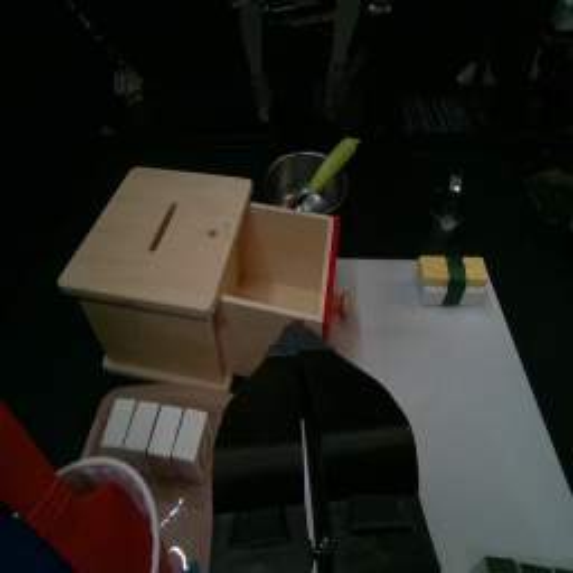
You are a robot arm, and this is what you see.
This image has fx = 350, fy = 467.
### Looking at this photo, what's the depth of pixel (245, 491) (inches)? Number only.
2.8

